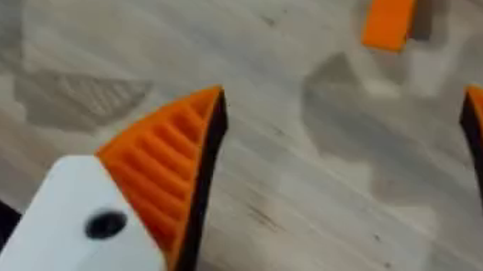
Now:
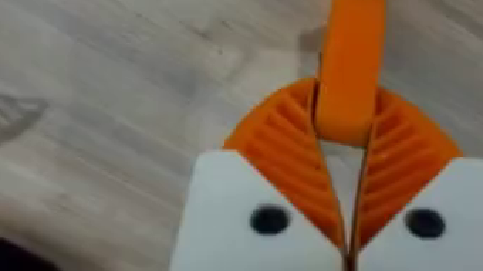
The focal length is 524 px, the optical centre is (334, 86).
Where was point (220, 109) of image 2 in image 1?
[282, 86]
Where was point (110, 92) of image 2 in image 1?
[199, 74]
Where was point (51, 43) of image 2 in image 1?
[161, 35]
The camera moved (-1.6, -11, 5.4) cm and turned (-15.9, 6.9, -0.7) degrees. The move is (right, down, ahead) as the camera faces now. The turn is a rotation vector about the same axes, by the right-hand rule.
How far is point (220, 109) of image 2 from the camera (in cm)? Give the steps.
In image 1: (282, 86)
Lens distortion: small
With the camera's turn undone = (282, 86) rotated by (15.9, -6.9, 0.7) degrees = (214, -66)
Disparity in y = -66 - 109 = -175 px
Pixels from centre = -66 - 86 = -152 px
Depth = (focal length * move down - pixels from centre * move ahead) / disparity = (524 * (-11) - (-152) * 5.4) / (-175) = (-5764 - (-820.8)) / (-175) = -4943.2 / (-175) = 28.2 cm
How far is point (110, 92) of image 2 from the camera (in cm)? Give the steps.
In image 1: (199, 74)
Lens distortion: small
With the camera's turn undone = (199, 74) rotated by (15.9, -6.9, 0.7) degrees = (122, -82)
Disparity in y = -82 - 92 = -174 px
Pixels from centre = -82 - 86 = -168 px
Depth = (focal length * move down - pixels from centre * move ahead) / disparity = (524 * (-11) - (-168) * 5.4) / (-174) = (-5764 - (-907.2)) / (-174) = -4856.8 / (-174) = 27.9 cm
